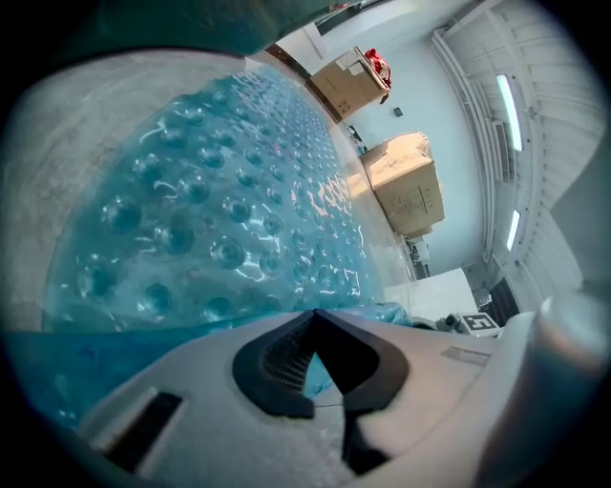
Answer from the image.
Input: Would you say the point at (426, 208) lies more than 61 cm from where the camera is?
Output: yes
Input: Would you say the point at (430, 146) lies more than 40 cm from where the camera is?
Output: yes
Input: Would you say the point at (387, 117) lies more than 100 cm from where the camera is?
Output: yes
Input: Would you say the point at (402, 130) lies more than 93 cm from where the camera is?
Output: yes
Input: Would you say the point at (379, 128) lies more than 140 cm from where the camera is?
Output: yes
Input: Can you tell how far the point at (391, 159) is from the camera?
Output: Roughly 37.0 in.
